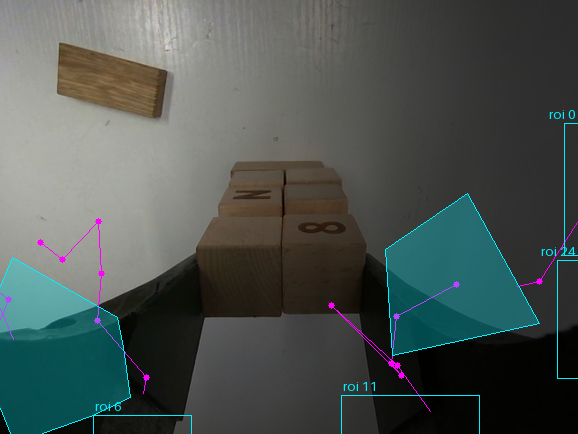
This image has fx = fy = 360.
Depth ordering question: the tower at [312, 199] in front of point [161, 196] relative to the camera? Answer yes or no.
Yes.
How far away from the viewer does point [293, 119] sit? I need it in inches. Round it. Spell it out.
Nine inches.
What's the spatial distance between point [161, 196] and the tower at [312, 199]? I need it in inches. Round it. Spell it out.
Five inches.
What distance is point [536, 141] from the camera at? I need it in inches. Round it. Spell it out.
Ten inches.
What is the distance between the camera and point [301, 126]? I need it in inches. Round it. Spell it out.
Nine inches.
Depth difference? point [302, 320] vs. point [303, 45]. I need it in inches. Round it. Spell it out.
Three inches.
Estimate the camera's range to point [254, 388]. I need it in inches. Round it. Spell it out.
Twelve inches.
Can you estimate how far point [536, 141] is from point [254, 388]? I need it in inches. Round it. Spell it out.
Twelve inches.
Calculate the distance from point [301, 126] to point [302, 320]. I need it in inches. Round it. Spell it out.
Six inches.
